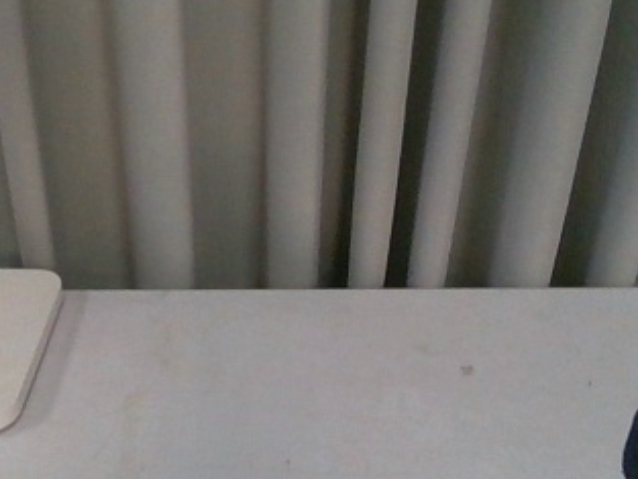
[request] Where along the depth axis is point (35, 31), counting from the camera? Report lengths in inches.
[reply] 21.3 inches
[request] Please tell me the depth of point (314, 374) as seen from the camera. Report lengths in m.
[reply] 0.521 meters
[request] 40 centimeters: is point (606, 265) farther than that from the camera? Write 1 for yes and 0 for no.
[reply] 1
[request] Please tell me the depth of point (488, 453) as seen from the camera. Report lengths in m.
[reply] 0.469 meters
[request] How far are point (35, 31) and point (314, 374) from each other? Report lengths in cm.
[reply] 30.0 centimeters
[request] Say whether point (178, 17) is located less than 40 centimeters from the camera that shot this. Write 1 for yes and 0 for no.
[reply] 0
